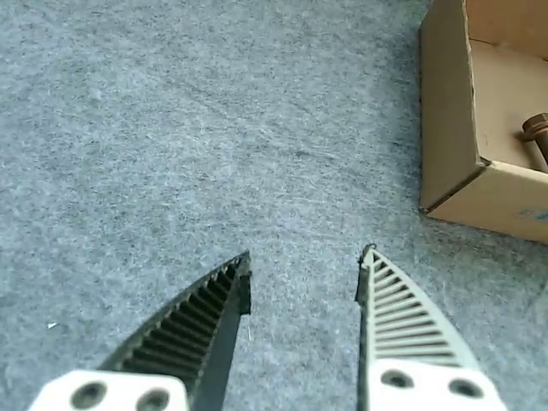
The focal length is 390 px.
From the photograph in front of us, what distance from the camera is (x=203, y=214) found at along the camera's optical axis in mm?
189

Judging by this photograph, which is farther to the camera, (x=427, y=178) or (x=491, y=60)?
(x=491, y=60)

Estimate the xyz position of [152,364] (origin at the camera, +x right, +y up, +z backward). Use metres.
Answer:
(-0.026, -0.034, -0.084)

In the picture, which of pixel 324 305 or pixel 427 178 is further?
pixel 427 178

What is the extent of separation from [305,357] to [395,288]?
75 mm

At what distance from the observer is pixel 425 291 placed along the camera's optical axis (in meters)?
0.187

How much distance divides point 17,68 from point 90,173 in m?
0.080

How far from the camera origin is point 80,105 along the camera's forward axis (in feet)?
0.676

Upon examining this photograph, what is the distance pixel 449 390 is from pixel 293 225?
12.2 centimetres

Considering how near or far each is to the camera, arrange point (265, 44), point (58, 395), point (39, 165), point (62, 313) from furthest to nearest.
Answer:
point (265, 44)
point (39, 165)
point (62, 313)
point (58, 395)

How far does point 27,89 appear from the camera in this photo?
0.206m

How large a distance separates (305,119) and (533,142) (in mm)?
141

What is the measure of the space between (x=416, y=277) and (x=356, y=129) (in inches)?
3.50

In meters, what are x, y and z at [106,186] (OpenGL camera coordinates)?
(-0.082, 0.010, -0.189)

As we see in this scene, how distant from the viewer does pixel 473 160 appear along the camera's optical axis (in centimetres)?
16.4

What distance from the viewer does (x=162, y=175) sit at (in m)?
0.195

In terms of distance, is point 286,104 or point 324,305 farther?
point 286,104

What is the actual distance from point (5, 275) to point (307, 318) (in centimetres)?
13.2

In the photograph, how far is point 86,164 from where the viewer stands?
0.192 m

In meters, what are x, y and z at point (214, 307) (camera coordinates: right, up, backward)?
(-0.016, -0.028, -0.105)

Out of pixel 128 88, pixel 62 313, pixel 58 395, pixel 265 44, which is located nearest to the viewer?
pixel 58 395

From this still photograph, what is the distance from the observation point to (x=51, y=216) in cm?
17.9

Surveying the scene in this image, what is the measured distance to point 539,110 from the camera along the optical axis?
9.47 inches
